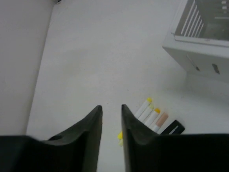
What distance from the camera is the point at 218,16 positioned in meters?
0.243

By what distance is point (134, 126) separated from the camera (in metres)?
0.092

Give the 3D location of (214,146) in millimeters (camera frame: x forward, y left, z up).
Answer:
(32, -21, -13)

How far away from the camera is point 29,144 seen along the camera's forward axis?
0.113ft

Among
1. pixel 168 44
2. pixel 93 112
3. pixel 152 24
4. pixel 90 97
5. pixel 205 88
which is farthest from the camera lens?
pixel 90 97

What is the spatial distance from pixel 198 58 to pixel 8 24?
2.498 ft

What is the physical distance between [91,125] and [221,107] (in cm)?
25.9

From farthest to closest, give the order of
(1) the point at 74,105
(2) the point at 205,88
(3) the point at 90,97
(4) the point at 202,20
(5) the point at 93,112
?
(1) the point at 74,105, (3) the point at 90,97, (2) the point at 205,88, (4) the point at 202,20, (5) the point at 93,112

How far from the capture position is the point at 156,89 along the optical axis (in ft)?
1.123

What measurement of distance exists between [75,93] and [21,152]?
1.647ft

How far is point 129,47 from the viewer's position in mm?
418

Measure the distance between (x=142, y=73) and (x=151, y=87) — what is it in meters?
0.044

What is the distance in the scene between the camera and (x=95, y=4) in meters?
0.563

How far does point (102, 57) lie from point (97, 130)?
0.383 metres

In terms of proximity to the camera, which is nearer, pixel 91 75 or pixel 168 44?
pixel 168 44

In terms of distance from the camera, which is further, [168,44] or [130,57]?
[130,57]

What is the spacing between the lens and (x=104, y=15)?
1.695ft

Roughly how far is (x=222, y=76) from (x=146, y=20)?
24.2 cm

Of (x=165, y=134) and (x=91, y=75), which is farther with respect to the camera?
(x=91, y=75)

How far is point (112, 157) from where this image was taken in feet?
1.230

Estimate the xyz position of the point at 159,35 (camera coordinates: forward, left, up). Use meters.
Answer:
(0.369, -0.107, 0.121)

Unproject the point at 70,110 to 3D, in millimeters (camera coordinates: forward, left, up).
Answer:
(518, 145, -81)

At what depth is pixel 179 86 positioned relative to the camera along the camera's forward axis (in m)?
0.313
